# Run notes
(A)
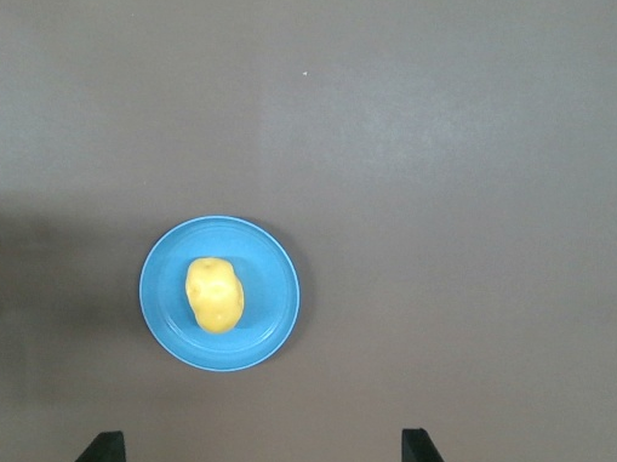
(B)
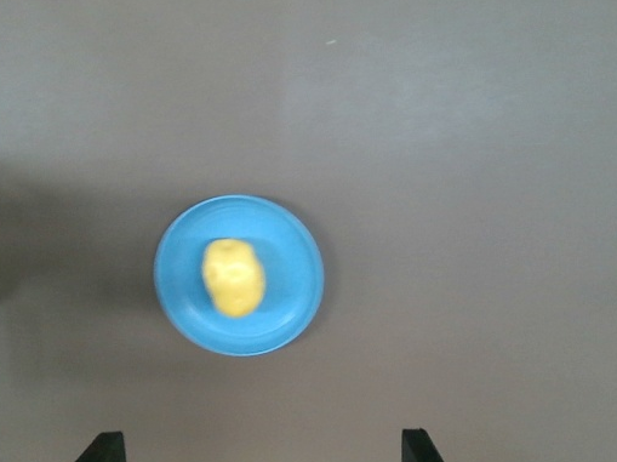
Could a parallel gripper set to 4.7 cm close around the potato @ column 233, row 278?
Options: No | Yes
No
